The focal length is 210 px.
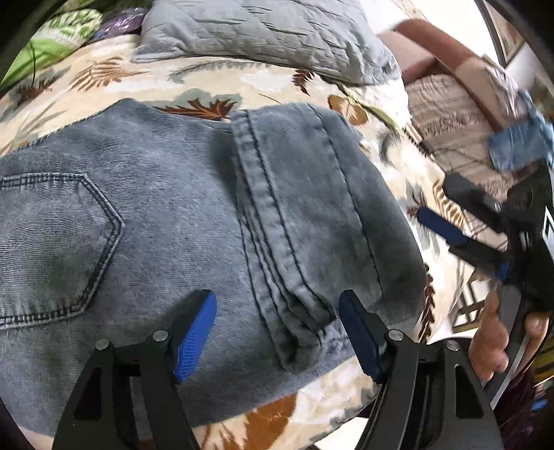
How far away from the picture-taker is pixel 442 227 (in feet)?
0.51

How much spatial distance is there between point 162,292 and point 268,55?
47.3 cm

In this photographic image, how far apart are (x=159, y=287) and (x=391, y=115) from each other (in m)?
0.58

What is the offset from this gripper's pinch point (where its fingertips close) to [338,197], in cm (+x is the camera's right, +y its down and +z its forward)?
(4.3, -6.2, 0.9)

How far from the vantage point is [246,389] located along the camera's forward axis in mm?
94

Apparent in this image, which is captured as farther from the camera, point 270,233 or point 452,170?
point 452,170

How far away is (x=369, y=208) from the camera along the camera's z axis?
0.452 feet

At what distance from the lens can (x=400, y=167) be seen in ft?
1.13

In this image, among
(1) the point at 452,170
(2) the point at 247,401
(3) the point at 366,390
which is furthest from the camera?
(1) the point at 452,170

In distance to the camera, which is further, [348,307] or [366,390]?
[366,390]

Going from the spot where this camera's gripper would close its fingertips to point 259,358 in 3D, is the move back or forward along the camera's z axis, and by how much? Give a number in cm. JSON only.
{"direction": "back", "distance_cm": 2.5}

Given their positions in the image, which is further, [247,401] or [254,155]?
[254,155]

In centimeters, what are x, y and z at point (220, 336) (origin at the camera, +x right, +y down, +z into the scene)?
(-3.1, 5.4, 10.4)

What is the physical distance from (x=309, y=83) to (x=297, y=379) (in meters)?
0.50

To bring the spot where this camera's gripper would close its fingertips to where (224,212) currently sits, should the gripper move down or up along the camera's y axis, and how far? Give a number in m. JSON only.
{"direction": "up", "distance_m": 0.052}

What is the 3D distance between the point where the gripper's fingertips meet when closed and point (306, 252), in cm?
3.2

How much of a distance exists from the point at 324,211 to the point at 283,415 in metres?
0.15

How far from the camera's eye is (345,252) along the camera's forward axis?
13.7cm

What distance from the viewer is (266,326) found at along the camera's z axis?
0.12 m

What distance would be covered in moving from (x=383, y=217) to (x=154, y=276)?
0.15 metres

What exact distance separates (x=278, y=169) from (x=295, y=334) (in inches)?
4.13

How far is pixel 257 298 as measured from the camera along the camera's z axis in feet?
0.41

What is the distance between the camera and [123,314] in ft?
0.28

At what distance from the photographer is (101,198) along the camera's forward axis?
10.4cm

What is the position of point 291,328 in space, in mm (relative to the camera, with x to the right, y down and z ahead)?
(9, 53, 116)

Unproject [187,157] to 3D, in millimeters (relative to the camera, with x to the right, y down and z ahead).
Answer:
(-70, -63, 148)

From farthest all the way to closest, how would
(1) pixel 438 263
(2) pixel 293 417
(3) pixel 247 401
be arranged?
(1) pixel 438 263, (2) pixel 293 417, (3) pixel 247 401
